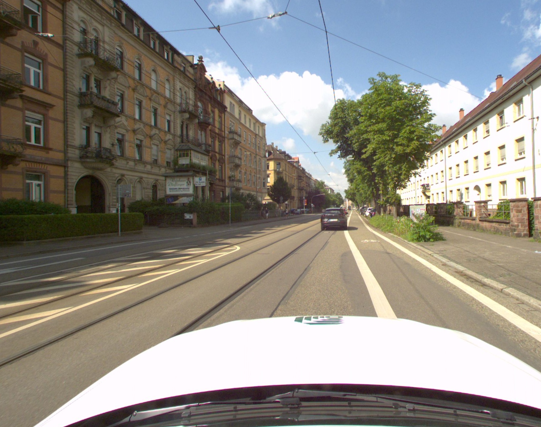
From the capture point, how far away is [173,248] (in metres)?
12.7

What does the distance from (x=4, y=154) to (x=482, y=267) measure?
22.5 metres

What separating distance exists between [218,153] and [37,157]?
988 inches

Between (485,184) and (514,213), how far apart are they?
18.3m

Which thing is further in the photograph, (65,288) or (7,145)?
(7,145)

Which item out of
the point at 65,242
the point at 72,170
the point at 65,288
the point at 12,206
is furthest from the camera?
the point at 72,170

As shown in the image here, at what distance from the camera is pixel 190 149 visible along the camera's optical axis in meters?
33.5

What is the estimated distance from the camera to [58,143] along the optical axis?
21979mm

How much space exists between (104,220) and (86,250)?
5.16m

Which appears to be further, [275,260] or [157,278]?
[275,260]

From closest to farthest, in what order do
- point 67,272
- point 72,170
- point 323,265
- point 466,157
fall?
point 323,265, point 67,272, point 72,170, point 466,157

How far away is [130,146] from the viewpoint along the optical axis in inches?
1007

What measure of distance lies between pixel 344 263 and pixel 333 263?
0.29 m

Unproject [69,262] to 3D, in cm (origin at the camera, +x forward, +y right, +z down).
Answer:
(1015, -598, 145)

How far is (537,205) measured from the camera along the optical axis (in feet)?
31.0

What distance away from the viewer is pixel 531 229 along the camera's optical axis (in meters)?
10.9

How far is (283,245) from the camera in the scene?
1252 cm

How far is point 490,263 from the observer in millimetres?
6795

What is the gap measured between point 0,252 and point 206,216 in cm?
1595

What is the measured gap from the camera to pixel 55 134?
21773 millimetres

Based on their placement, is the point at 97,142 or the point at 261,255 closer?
the point at 261,255

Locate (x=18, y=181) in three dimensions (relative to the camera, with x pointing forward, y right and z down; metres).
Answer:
(19.70, -14.41, -1.90)

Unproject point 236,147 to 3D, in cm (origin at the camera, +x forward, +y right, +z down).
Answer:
(5021, -517, -1084)
